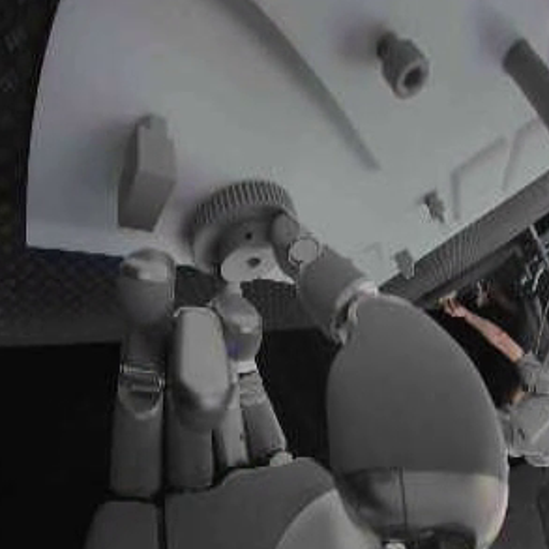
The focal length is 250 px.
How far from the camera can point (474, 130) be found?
0.408 feet

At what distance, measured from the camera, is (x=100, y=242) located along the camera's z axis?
0.361 ft

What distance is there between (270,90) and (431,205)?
0.521ft

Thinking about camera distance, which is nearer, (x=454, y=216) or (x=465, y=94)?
(x=465, y=94)

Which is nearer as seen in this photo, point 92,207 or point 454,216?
point 92,207

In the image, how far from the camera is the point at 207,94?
0.261 feet

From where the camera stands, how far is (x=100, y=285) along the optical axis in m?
0.139

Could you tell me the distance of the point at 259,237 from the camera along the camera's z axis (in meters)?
0.119

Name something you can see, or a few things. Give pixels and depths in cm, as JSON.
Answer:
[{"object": "ridged grey wheel", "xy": [240, 218], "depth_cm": 11.8}]

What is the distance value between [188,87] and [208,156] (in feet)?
0.092

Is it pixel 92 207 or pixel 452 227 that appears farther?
pixel 452 227

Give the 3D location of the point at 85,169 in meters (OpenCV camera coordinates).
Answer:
(-0.072, -0.034, 0.080)

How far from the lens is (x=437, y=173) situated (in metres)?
0.160

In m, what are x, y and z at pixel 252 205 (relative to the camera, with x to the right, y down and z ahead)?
(-0.010, -0.025, 0.114)

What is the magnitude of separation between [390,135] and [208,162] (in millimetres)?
85

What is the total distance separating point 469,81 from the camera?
0.089 m

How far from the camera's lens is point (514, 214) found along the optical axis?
1.076 feet

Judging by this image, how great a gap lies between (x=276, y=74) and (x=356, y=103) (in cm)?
3.1
